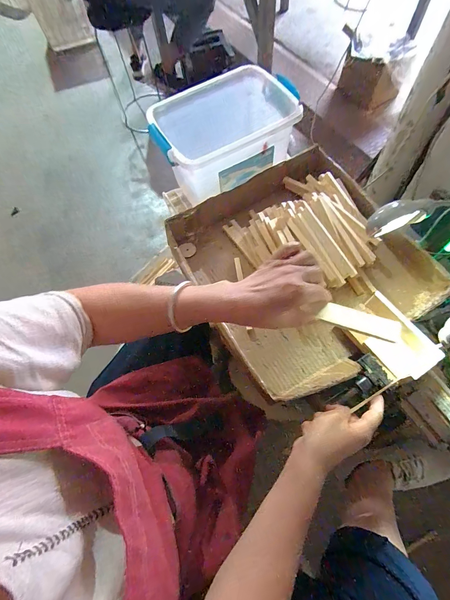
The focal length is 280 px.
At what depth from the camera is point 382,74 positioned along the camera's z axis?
161.5 centimetres

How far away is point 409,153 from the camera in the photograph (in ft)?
2.826

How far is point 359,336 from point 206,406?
12.68 inches

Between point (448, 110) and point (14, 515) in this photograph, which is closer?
point (14, 515)

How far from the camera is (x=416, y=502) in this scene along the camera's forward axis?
0.898 meters

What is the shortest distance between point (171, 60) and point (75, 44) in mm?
690

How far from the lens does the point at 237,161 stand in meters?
0.578

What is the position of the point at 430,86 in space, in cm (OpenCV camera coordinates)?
(51.1, -51.1, 73.8)

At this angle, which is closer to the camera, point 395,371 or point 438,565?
point 395,371

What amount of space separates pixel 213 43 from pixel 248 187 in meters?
1.866

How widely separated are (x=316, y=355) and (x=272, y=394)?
126mm

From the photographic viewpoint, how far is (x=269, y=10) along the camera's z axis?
118.8 centimetres

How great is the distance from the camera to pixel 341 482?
54.0 cm

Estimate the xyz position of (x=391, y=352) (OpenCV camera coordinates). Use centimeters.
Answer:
(27.5, 9.2, 43.7)

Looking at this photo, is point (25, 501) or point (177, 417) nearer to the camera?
point (25, 501)

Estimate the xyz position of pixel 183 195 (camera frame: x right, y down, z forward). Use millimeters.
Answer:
(-96, -240, 721)

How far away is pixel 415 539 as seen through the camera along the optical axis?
80.4cm

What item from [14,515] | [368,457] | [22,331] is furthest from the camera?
[368,457]

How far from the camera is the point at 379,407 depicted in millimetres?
371

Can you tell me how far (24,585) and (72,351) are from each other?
229mm

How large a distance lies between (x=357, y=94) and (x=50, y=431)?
2116 mm

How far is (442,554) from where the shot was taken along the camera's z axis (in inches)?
28.78

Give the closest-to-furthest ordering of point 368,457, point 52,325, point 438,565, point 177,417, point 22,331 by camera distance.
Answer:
point 22,331
point 52,325
point 177,417
point 368,457
point 438,565
